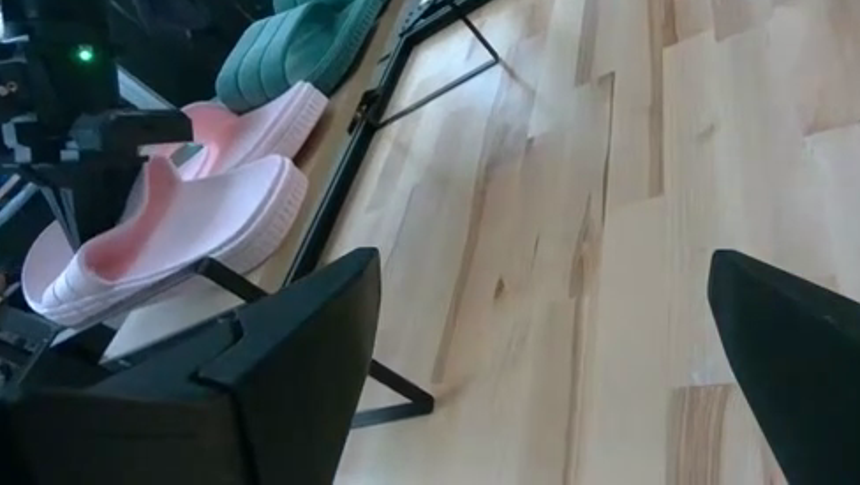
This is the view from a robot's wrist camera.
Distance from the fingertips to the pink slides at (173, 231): 31.0 cm.
